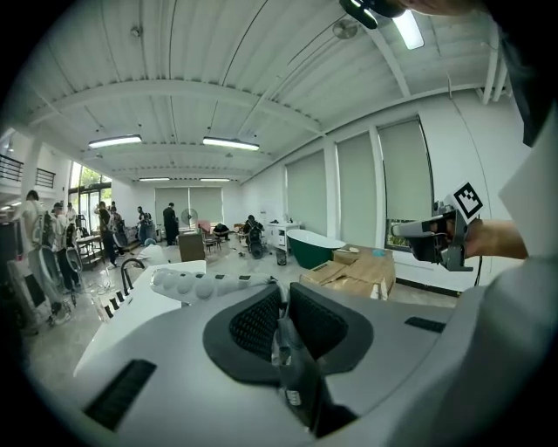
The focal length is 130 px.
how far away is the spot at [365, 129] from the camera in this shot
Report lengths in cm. 178.2 centimetres
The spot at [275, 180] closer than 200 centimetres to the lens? No
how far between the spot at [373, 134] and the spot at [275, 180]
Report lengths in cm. 289.8 centimetres
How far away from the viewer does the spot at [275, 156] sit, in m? 3.717 metres
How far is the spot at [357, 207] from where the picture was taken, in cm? 222.5 centimetres
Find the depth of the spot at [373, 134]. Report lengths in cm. 169.9 centimetres
